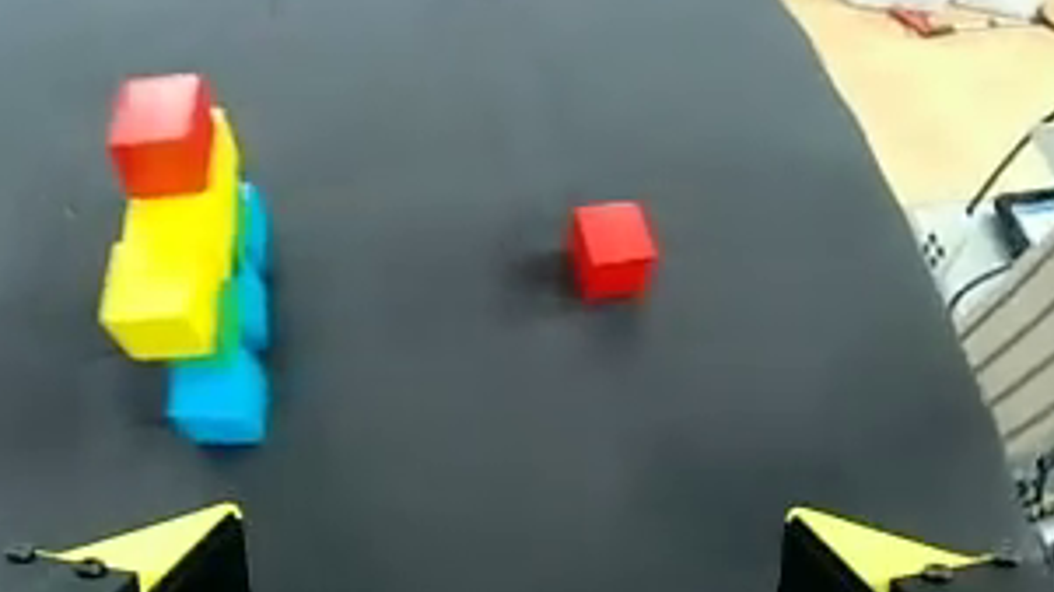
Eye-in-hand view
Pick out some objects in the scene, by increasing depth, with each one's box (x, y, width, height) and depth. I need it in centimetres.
- yellow cube: [98, 242, 123, 119]; 21.8 cm
- red cube: [109, 74, 105, 126]; 22.2 cm
- yellow cube: [123, 109, 119, 182]; 23.4 cm
- blue cube: [168, 347, 102, 98]; 26.1 cm
- blue cube: [228, 270, 42, 84]; 29.4 cm
- red cube: [567, 203, 91, 98]; 31.2 cm
- blue cube: [235, 179, 35, 98]; 31.3 cm

